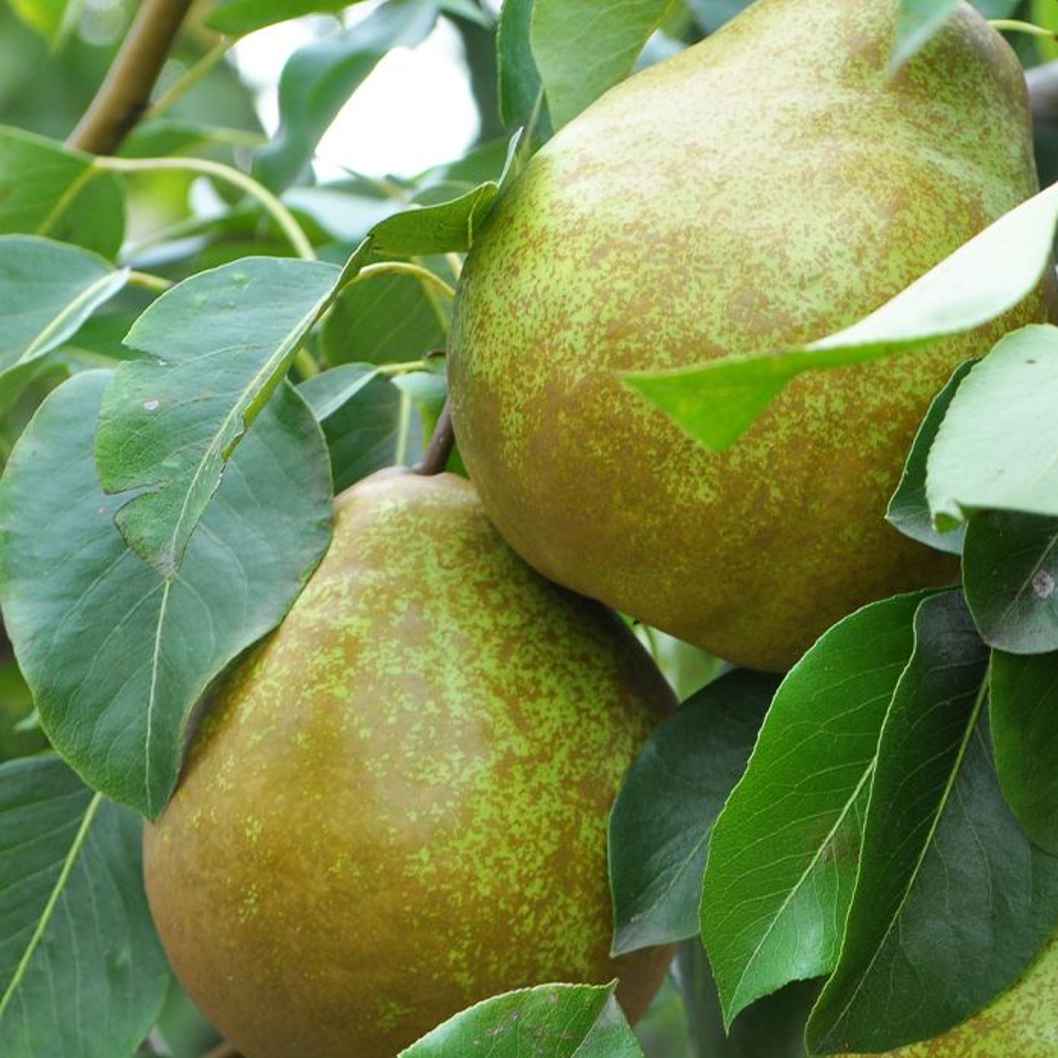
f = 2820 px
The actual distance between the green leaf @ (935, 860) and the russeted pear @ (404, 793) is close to three inches.
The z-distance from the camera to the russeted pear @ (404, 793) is sixteen inches.
